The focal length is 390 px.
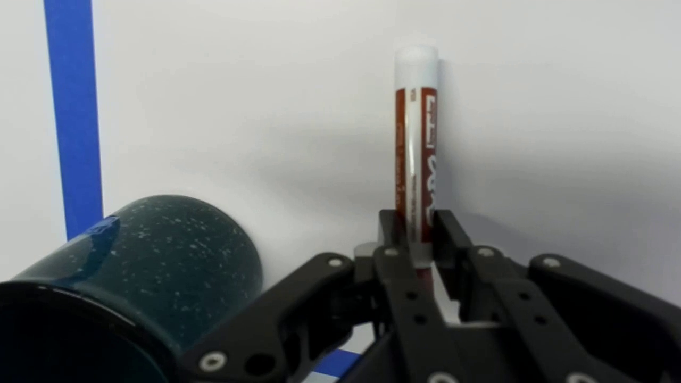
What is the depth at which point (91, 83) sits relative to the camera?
0.646ft

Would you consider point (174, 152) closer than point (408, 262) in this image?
No

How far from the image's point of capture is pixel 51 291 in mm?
130

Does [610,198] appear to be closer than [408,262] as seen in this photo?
No

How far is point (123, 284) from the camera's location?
0.461ft

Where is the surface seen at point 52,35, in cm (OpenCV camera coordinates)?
(-14.1, -7.7, 19.0)

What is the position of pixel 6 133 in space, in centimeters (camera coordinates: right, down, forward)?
(-18.5, -3.3, 21.4)

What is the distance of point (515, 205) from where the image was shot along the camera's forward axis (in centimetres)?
19.5

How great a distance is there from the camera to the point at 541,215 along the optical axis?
0.196 meters

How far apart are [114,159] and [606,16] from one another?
0.799 feet

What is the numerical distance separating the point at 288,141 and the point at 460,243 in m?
0.100

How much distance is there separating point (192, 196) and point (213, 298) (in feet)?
0.220

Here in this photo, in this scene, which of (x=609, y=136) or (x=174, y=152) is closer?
(x=609, y=136)

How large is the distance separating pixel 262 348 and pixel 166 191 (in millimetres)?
155

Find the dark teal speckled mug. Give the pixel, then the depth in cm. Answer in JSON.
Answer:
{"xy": [186, 260], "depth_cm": 17.0}

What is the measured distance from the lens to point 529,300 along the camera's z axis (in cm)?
9.6

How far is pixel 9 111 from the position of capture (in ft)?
0.685

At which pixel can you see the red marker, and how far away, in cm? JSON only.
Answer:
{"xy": [416, 154], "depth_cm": 16.1}

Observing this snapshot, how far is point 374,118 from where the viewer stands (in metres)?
0.186
